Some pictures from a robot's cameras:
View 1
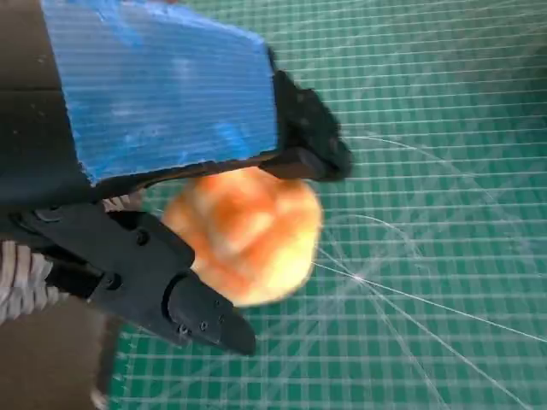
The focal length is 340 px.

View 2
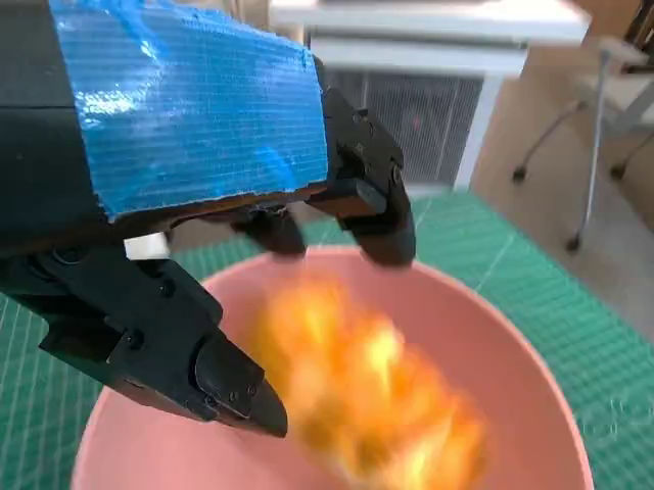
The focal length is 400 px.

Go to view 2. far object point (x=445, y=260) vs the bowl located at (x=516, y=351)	point (x=445, y=260)
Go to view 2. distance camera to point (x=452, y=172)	142.5 cm
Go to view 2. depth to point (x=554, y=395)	17.2 cm
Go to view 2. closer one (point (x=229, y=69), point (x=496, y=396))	point (x=229, y=69)
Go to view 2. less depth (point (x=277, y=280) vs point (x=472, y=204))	point (x=277, y=280)
